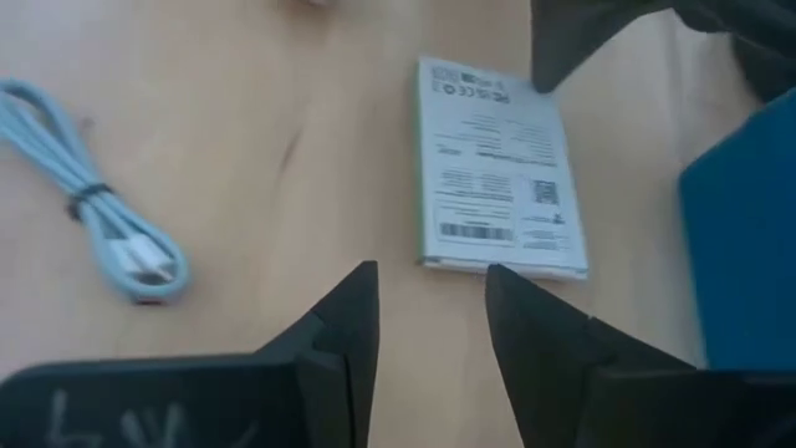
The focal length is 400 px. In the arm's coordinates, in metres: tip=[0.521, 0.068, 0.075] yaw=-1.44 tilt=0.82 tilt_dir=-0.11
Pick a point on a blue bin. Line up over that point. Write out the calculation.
Blue bin: pixel (739, 179)
Spot straight below the gripper: (379, 335)
Gap right in the picture: about 0.184 m
Gap up in the picture: about 0.080 m
Picture right, in the arm's axes = (cos(yaw), sin(yaw)) = (cos(-1.44), sin(-1.44)) = (0.130, -0.991)
Picture up, in the arm's axes = (-sin(yaw), cos(yaw)) = (0.991, 0.130)
Move = gap right * picture right + gap up * picture up = 0.184 * (0.130, -0.991) + 0.080 * (0.991, 0.130) = (0.103, -0.172) m
Goal = tip + move = (0.521, 0.068) + (0.103, -0.172) = (0.624, -0.104) m
Distance to move = sqrt(0.103^2 + (-0.172)^2) = 0.200 m
Lined up already (within 0.02 m)? 0.200 >= 0.02, so no
